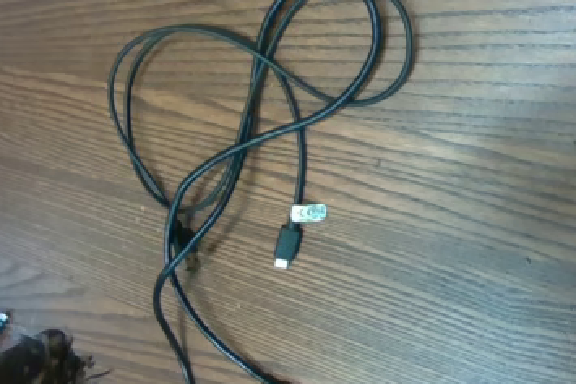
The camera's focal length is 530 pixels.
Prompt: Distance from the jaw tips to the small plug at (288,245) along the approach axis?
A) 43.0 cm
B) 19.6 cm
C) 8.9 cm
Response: B)

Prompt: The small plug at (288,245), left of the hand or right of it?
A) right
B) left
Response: B)

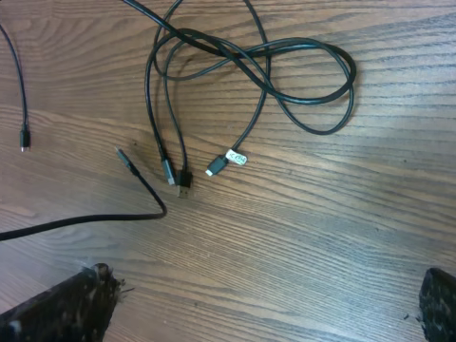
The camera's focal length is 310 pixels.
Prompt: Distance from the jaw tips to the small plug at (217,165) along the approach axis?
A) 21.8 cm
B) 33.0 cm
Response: A)

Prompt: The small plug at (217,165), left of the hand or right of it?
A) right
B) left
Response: B)

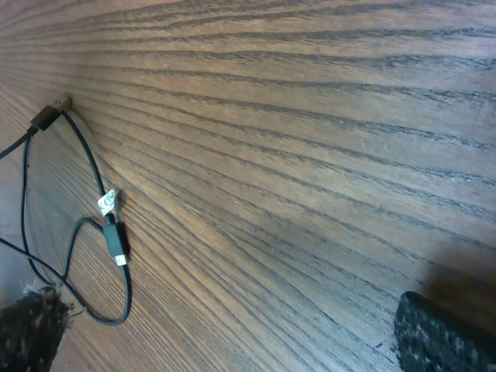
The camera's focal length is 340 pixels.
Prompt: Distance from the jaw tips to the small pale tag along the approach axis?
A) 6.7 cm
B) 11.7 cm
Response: B)

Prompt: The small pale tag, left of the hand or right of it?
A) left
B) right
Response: A)

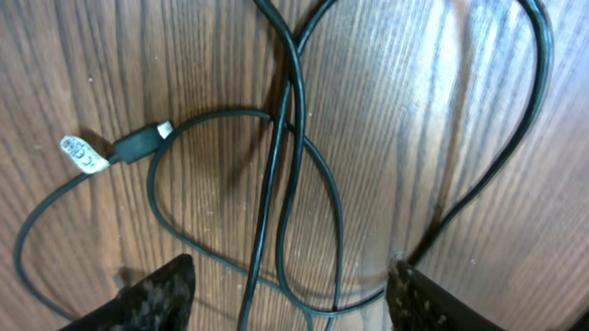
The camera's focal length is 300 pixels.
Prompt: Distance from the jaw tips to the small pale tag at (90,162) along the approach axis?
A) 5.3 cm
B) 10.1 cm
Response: A)

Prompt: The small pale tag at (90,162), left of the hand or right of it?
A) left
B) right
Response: A)

